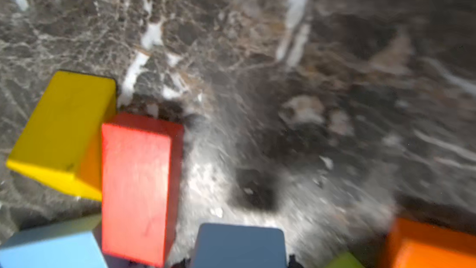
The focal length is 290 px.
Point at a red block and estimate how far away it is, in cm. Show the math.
Location: (139, 140)
Edge pixels: (134, 260), (143, 116)
Size in the image = √((143 − 134)² + (260 − 116)²) = 144 px
True size ≈ 6.2 cm
Distance from the camera = focal length × true size ÷ size in the image = 290 × 6.2 ÷ 144 = 12.5 cm
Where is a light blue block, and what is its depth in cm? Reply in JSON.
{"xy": [51, 259], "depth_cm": 14.0}
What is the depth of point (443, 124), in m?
0.107
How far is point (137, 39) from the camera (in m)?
0.119
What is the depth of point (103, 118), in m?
0.118
